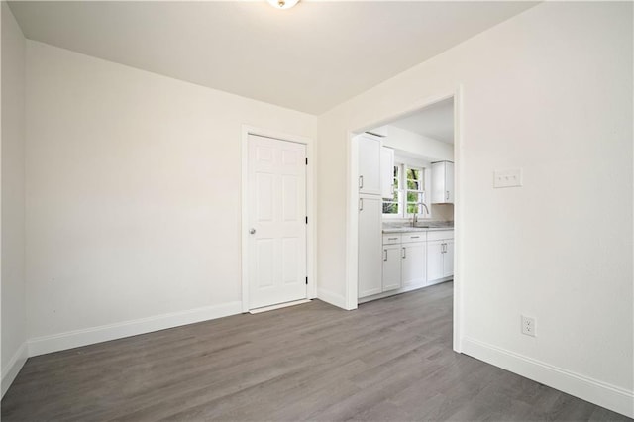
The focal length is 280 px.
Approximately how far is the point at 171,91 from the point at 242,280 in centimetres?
216

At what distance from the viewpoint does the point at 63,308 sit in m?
2.38

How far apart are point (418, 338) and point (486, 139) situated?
1.81 m

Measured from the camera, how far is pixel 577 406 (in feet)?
5.39

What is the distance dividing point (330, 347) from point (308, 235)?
66.3 inches

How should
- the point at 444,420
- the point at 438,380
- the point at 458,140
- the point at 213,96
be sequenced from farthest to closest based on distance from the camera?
the point at 213,96, the point at 458,140, the point at 438,380, the point at 444,420

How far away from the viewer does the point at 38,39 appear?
2.27 meters

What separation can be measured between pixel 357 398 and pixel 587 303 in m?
1.51

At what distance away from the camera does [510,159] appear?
80.0 inches

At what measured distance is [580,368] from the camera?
173 centimetres

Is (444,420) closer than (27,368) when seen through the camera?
Yes

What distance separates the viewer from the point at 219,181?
3168 millimetres

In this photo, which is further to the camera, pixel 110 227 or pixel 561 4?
pixel 110 227

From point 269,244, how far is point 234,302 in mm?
789

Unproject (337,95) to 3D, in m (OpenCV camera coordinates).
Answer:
(0.24, -1.36, 3.33)

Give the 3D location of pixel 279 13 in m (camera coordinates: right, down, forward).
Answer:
(-0.26, -1.37, 1.97)

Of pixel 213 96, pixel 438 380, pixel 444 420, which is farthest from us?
pixel 213 96

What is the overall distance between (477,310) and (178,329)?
8.95 ft

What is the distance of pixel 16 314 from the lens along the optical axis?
2041mm

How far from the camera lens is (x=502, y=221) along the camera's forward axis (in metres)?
2.07

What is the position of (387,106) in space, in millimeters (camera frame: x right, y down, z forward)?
(734, -1083, 2941)

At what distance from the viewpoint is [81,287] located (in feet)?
8.05
